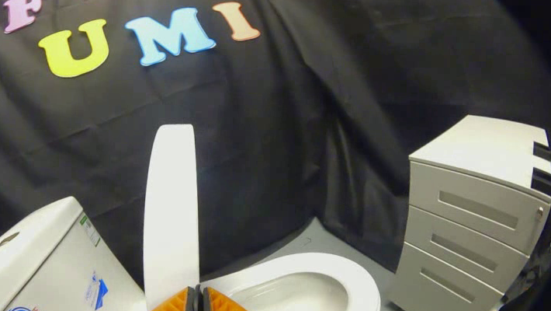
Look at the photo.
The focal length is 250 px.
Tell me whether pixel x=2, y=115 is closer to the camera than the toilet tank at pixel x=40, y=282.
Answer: No.
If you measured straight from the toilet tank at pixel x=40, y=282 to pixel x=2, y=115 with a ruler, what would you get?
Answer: Approx. 1011 millimeters.
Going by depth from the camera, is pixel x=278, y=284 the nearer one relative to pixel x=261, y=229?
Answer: Yes.
